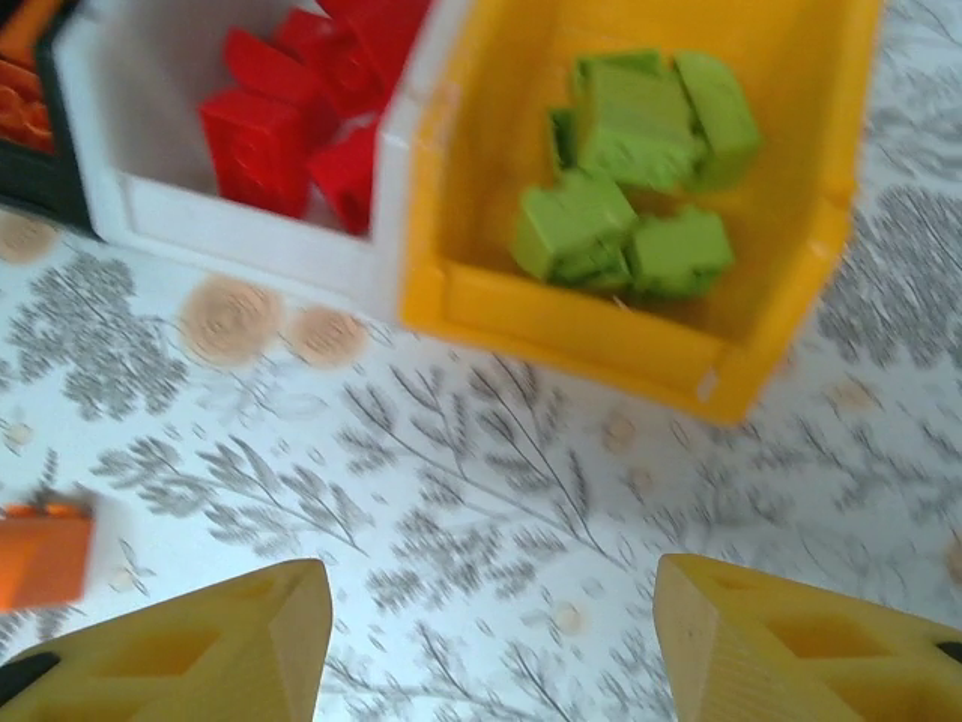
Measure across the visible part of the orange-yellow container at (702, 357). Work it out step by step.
Real span ≈ 12.1 cm
Edge pixels: (414, 157), (850, 218)
Span in pixels = √((850 − 414)² + (218 − 157)²) = 440 px
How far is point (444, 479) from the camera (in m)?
0.217
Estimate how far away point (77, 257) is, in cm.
25.0
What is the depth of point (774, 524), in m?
0.207
